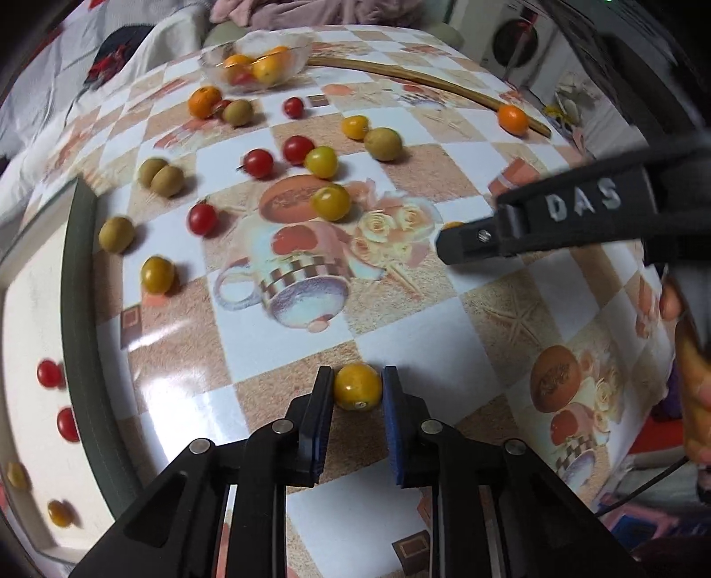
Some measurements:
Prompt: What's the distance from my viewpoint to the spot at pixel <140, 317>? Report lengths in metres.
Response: 0.126 metres

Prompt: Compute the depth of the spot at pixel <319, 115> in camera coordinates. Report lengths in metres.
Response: 0.199 metres

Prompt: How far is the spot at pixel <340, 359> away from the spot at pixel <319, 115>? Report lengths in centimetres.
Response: 20.6 centimetres

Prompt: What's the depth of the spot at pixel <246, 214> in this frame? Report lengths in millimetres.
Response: 155 millimetres

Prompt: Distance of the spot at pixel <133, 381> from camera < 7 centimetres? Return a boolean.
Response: False

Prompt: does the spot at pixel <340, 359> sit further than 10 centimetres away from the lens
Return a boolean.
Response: True

